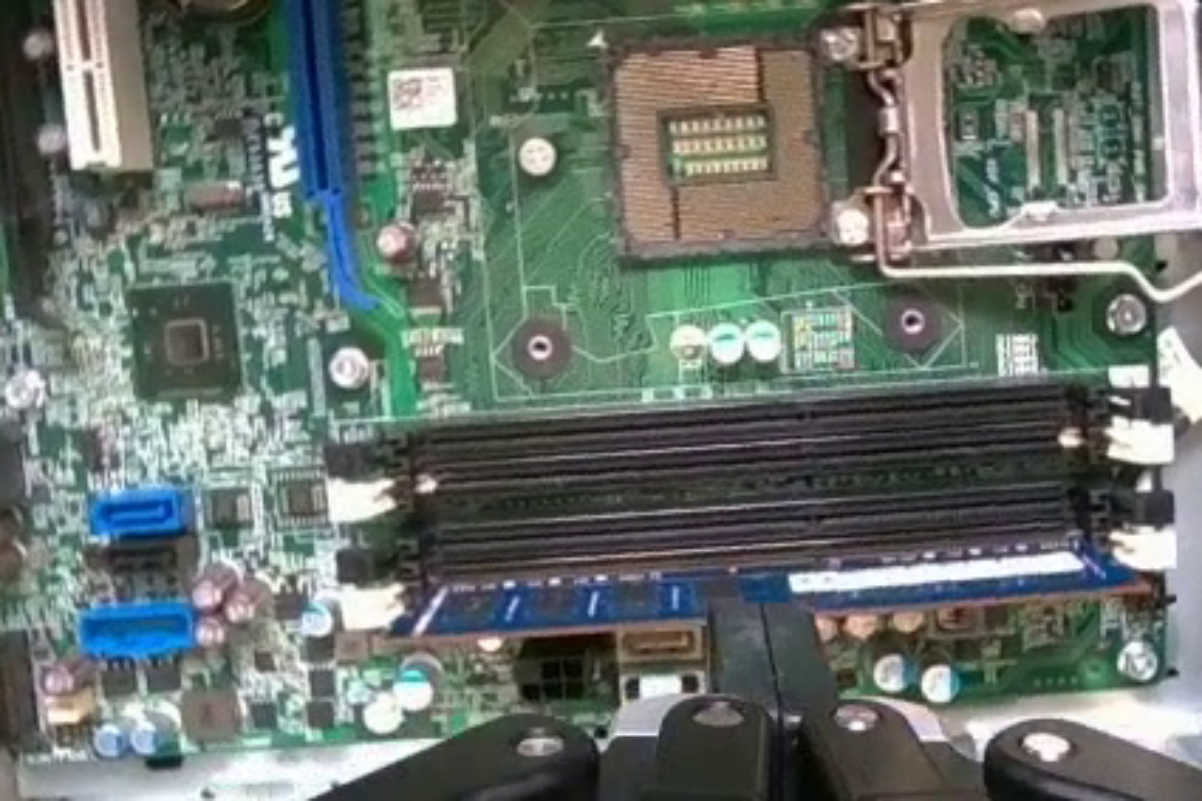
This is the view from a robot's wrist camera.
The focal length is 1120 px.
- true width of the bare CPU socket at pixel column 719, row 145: 0.04 m.
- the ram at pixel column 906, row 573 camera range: 0.21 m.
